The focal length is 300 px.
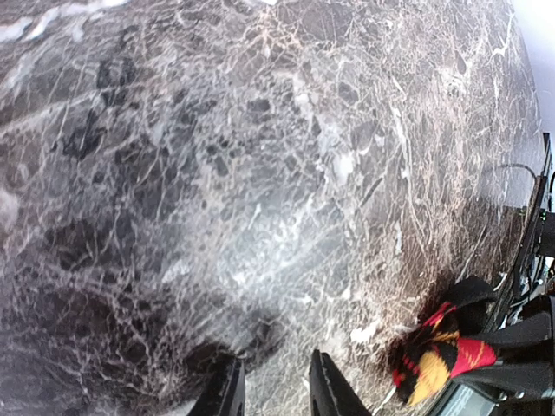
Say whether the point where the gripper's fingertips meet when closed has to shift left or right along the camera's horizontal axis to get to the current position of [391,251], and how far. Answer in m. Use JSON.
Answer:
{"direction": "right", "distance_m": 0.054}

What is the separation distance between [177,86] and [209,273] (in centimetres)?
5.5

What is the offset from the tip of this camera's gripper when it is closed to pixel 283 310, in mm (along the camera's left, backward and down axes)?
(-2, -10, -18)

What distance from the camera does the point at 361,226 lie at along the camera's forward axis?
4.58 inches

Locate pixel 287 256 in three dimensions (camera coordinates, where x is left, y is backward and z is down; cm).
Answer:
(-0.6, -10.0, 1.6)

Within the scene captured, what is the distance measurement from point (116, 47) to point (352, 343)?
146mm

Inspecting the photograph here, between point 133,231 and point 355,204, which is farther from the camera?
point 355,204

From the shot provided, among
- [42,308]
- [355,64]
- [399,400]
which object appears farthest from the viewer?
[399,400]

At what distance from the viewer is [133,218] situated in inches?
2.92

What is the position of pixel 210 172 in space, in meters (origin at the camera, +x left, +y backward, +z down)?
(0.017, -0.083, -0.010)

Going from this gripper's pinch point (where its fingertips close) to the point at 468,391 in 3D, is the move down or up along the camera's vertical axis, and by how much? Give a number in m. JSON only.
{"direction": "down", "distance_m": 0.164}

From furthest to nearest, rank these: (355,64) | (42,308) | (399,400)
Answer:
(399,400)
(355,64)
(42,308)

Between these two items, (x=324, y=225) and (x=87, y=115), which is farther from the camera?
(x=324, y=225)

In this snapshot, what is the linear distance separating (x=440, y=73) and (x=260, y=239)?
141mm

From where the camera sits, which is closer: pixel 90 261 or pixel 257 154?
pixel 90 261

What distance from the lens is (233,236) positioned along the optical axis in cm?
9.0

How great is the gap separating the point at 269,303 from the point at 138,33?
0.310 feet

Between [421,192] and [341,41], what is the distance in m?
0.082

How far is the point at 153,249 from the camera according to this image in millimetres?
78

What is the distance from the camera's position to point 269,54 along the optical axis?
0.087 m

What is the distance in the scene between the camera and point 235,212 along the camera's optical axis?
89 millimetres

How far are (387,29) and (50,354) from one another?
0.181 m

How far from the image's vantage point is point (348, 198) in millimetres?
111

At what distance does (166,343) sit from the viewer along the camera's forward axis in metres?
0.082

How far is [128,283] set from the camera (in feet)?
0.246

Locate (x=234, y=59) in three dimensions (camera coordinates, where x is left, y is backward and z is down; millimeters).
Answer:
(11, -82, -45)

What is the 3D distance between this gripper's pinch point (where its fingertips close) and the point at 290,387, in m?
0.028
